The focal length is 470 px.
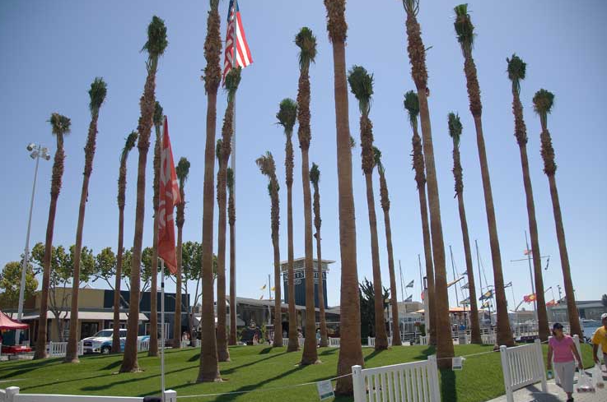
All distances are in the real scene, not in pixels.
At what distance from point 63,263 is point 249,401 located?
1626 inches

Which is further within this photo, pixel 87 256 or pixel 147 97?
pixel 87 256

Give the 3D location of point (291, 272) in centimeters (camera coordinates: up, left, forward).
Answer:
(-402, 65, 2631)

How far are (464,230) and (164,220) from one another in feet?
75.0

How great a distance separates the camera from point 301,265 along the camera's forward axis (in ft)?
195

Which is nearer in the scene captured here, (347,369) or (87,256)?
(347,369)

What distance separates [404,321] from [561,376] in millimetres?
48668

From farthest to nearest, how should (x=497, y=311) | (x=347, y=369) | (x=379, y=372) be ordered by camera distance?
1. (x=497, y=311)
2. (x=347, y=369)
3. (x=379, y=372)

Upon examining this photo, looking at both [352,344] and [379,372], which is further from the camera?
[352,344]

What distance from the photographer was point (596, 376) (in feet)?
33.5

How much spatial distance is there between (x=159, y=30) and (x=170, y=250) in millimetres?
16769

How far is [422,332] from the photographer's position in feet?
133

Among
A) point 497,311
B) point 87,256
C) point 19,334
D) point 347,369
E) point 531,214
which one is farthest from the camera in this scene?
point 87,256

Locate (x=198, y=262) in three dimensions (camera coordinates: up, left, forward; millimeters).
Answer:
(-7106, 12033, 53878)

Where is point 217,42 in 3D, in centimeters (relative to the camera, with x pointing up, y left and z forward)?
(630, 343, 1858)

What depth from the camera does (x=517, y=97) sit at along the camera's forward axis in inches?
1087

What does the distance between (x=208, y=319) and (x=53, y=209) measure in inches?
628

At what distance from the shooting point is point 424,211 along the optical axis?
1023 inches

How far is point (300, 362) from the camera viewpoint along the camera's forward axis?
1915 centimetres

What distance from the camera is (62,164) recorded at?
27.5 meters

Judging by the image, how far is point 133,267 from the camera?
68.0 feet

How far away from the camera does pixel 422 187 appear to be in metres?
27.2

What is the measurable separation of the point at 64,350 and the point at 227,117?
1921 centimetres
